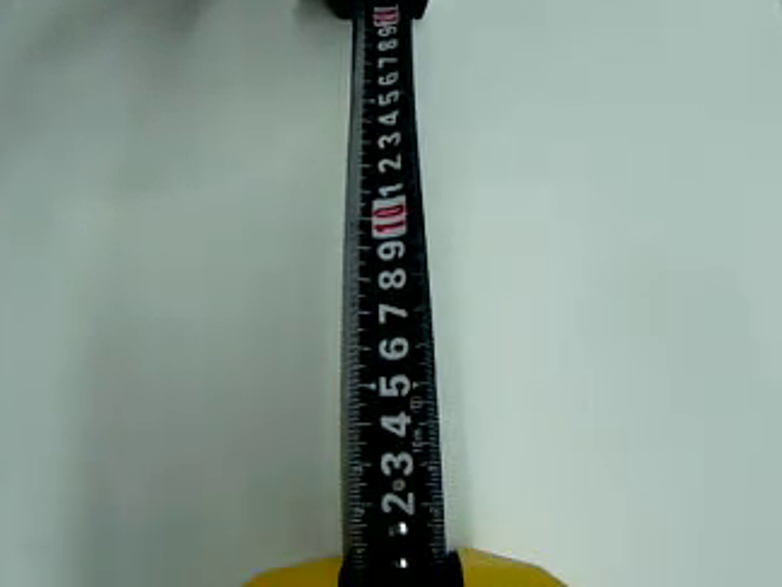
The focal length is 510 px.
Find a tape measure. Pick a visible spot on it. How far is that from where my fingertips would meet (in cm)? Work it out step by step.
Where the fingertips would meet: pixel (420, 547), depth ≈ 12.5 cm
Tape measure: pixel (392, 472), depth ≈ 11.6 cm
Ahead = object depth - fingertip depth = 11.6 - 12.5 = -0.9 cm
Right of the fingertips ≈ -0.7 cm
Down from the fingertips ≈ -2.5 cm
Distance = √(ahead² + right² + down²) = √((-0.9)² + (-0.7)² + (-2.5)²) = 2.7 cm
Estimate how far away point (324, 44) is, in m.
0.188
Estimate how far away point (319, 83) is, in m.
0.180
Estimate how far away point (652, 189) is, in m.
0.165
